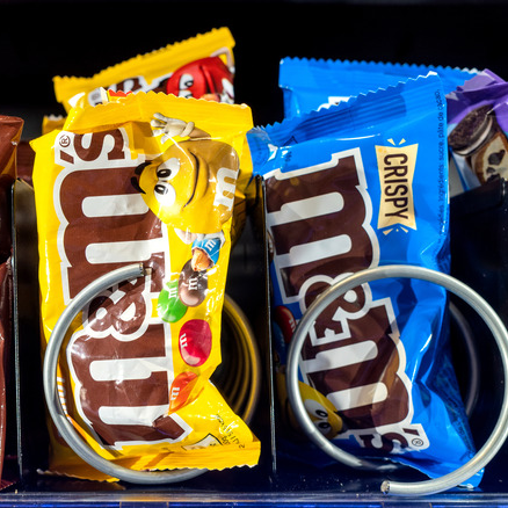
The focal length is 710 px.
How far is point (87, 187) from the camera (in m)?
0.235
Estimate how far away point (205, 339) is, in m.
0.225
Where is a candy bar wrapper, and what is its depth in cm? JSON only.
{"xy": [346, 231], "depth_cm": 24.9}
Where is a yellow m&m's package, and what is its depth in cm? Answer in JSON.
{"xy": [157, 312], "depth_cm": 22.5}
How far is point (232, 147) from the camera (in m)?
0.236
